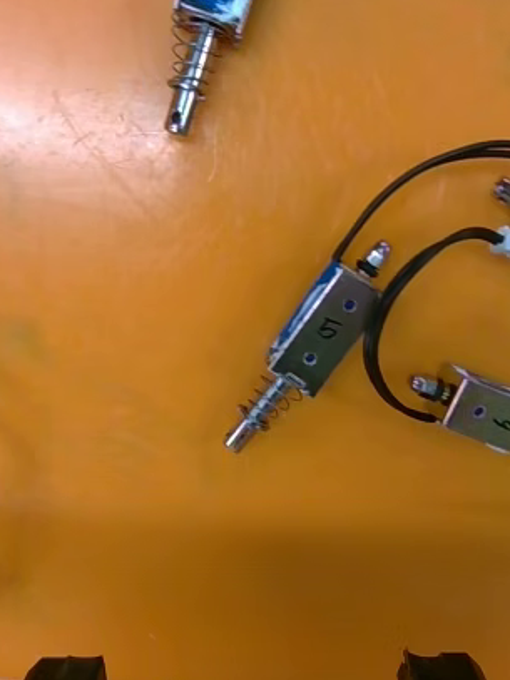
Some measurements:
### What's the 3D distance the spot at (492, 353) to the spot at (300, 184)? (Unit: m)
It comes to 0.065 m.

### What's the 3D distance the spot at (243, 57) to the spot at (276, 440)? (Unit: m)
It comes to 0.093 m.

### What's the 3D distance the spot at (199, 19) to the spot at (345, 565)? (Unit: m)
It comes to 0.140 m.

